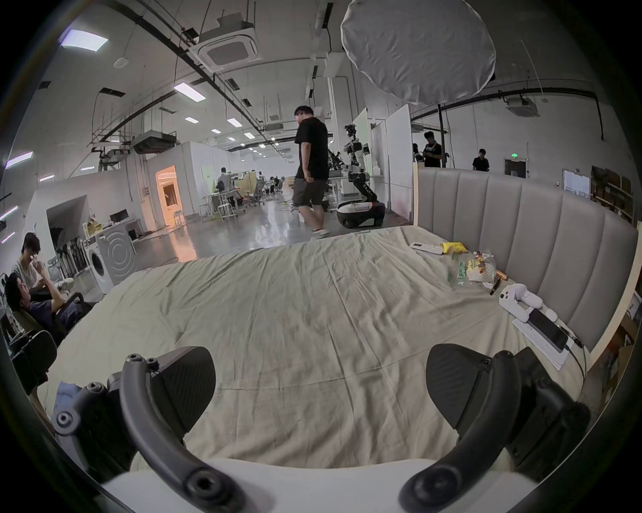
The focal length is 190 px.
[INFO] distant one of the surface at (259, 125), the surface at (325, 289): the surface at (259, 125)
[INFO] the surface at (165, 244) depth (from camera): 3732 mm
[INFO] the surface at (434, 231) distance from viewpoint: 889 mm
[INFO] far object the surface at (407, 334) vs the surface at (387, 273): the surface at (387, 273)
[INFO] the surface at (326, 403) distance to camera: 264 mm
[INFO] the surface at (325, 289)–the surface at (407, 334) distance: 286 mm
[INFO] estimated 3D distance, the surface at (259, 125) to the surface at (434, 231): 7804 mm
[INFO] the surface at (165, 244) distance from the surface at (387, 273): 5202 mm
